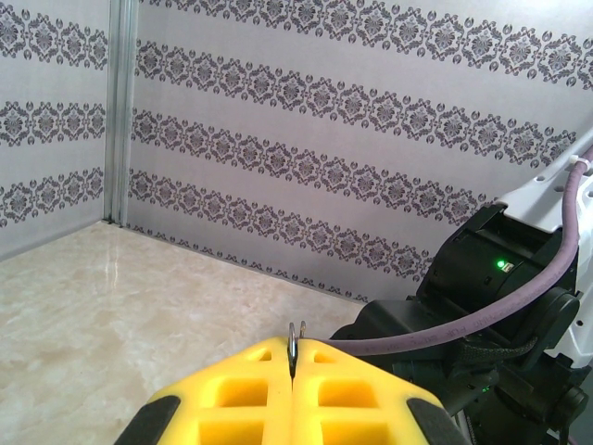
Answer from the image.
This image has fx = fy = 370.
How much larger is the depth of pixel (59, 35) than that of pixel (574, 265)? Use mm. 381 millimeters
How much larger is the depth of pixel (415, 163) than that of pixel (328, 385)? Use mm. 597 millimeters
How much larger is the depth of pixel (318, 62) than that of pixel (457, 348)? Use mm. 446 millimeters
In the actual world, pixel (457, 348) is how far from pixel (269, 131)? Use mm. 584 millimeters
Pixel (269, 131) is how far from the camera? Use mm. 718 millimeters
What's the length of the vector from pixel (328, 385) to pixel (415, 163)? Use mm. 654 millimeters
